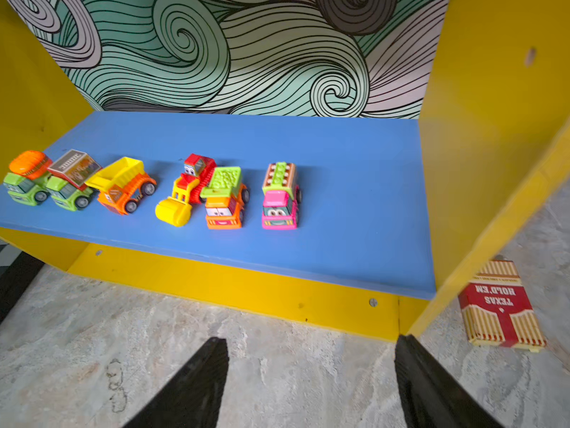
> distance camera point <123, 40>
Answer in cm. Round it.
Maybe 50cm.
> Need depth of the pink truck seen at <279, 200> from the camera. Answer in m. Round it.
About 0.19m from the camera.
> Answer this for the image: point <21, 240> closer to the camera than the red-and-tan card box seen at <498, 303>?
No.
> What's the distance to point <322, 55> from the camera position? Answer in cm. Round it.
42cm.
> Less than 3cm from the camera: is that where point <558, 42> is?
No.
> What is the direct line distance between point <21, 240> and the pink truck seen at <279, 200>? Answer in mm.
~372mm
